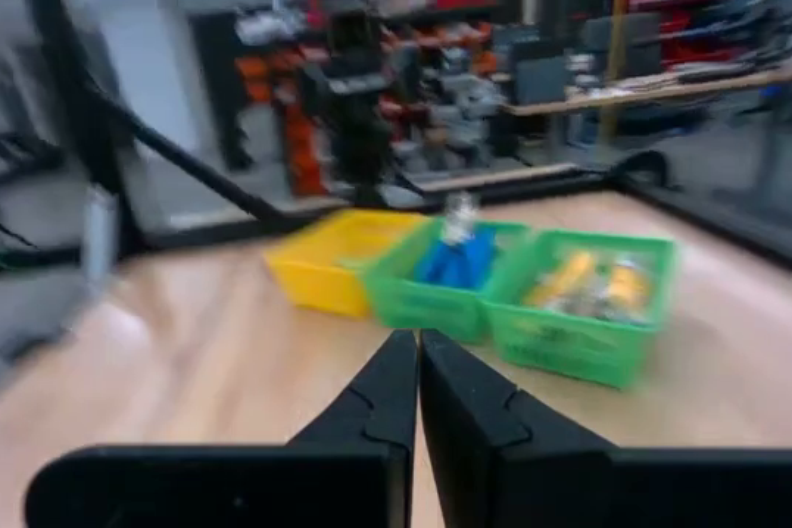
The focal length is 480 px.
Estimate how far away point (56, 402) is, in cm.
39.4
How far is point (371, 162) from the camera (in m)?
0.650
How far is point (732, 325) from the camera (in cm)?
36.9
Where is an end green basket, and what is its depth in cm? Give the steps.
Pixel: (588, 349)
Opposite edges: (487, 286), (664, 317)
Span in the image = sqrt((664 - 487)^2 + (317 - 286)^2) = 180 px
Actual span: about 11.6 cm
Distance = focal length * actual span / span in the image = 480 * 11.6 / 180 = 30.9 cm
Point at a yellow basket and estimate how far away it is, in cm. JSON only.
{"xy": [334, 255], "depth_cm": 56.3}
